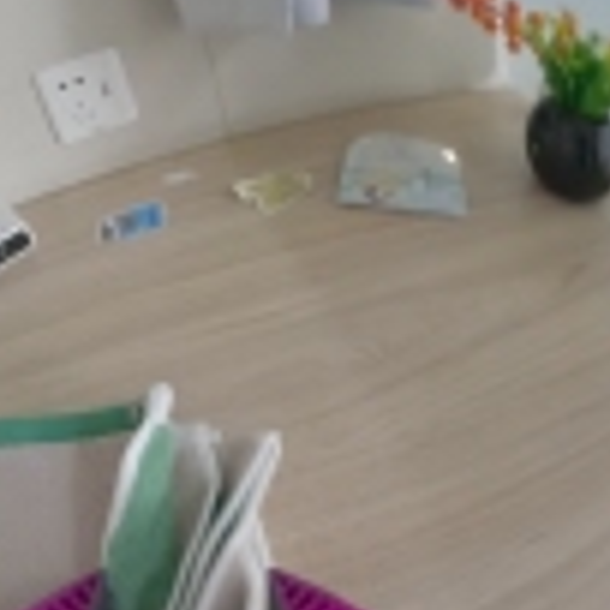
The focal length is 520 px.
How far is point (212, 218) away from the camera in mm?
446

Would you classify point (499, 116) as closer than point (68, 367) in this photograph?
No

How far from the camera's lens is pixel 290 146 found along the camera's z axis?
1.758 ft

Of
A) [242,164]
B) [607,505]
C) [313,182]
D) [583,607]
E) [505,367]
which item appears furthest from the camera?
[242,164]

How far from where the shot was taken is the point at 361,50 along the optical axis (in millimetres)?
559

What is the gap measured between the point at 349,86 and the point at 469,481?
0.478 metres

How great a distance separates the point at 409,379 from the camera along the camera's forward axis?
1.006 ft

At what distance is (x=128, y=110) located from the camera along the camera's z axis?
506 millimetres

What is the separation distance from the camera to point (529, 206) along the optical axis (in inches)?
17.19

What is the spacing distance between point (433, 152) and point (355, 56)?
0.523 feet

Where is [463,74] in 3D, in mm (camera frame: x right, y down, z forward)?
(223, -306, 623)

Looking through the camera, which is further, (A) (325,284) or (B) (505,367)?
(A) (325,284)

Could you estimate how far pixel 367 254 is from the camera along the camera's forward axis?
0.395 metres

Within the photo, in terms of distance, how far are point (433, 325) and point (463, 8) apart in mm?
258

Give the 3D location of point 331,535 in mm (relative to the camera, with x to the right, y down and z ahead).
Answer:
(17, 110, 238)

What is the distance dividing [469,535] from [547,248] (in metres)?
0.254

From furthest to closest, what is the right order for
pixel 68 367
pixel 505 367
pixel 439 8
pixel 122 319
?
pixel 439 8, pixel 122 319, pixel 68 367, pixel 505 367

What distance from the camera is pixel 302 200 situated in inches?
17.88

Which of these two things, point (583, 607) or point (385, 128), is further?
point (385, 128)

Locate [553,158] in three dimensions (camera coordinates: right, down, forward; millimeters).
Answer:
(231, -137, 422)

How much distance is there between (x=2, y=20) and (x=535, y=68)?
0.677m

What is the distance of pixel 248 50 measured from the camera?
51.6cm

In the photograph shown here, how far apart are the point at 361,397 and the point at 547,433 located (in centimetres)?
11.4
